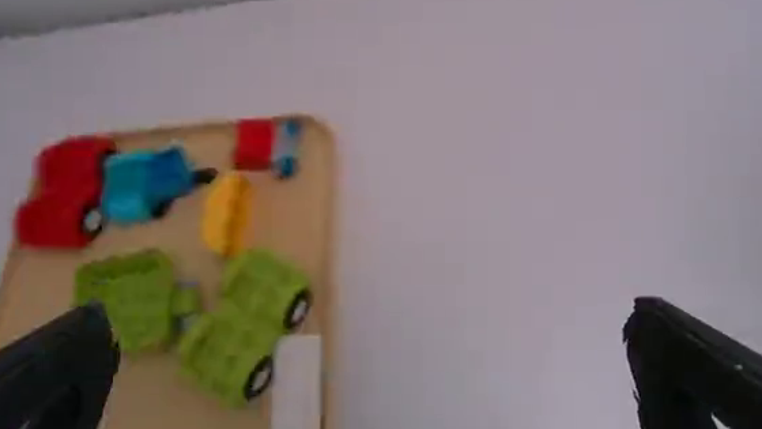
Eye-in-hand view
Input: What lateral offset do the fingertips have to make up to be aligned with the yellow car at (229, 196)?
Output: 10.4 centimetres left
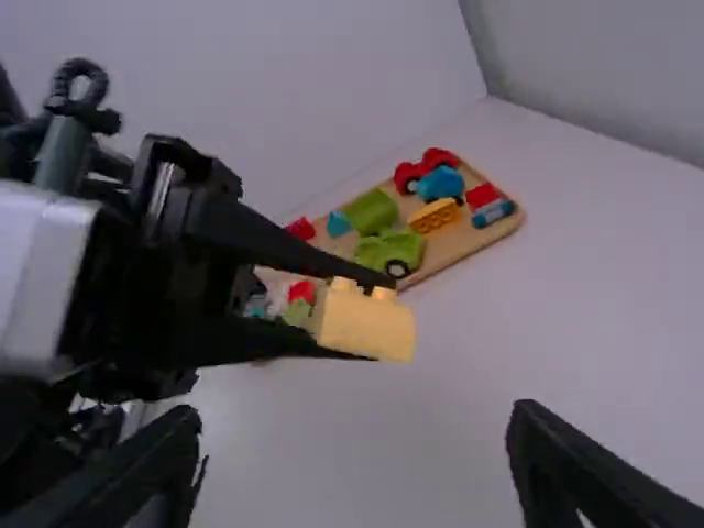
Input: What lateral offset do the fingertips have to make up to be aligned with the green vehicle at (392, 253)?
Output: 4.3 centimetres right
